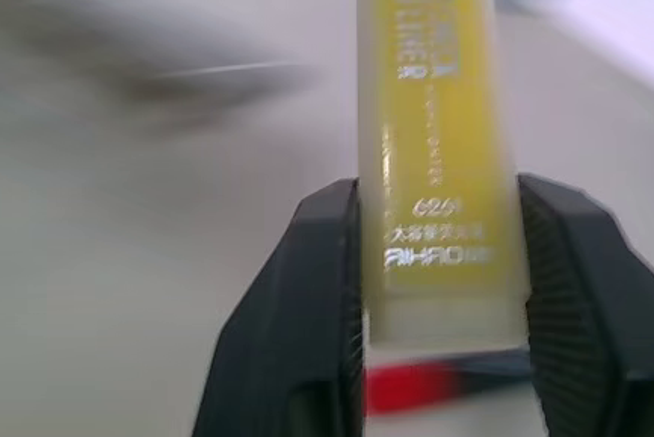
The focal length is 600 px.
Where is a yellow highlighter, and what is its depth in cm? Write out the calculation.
Pixel: (438, 89)
Edges: (358, 81), (494, 73)
Apparent size = √((494 − 358)² + (81 − 73)²) = 136 px
Real size ≈ 2.2 cm
Depth = focal length × real size / apparent size = 600 × 2.2 / 136 = 9.7 cm
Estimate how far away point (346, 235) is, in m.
0.079
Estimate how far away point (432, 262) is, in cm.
8.4
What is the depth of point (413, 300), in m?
0.083
